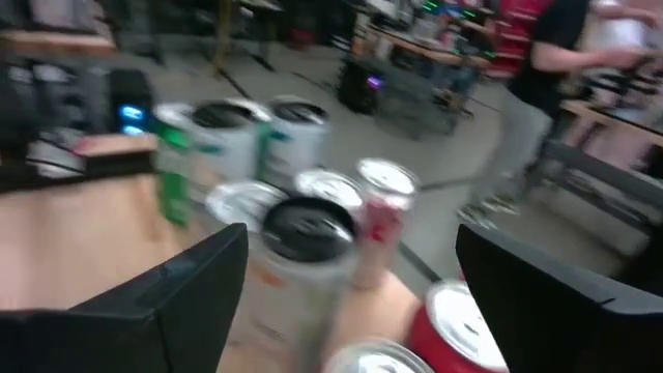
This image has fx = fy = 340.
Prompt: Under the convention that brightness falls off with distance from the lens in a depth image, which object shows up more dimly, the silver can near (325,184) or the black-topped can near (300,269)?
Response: The silver can

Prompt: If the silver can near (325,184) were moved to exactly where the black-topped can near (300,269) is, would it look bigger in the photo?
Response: Yes

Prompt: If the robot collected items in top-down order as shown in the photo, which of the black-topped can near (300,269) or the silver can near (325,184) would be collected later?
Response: The black-topped can

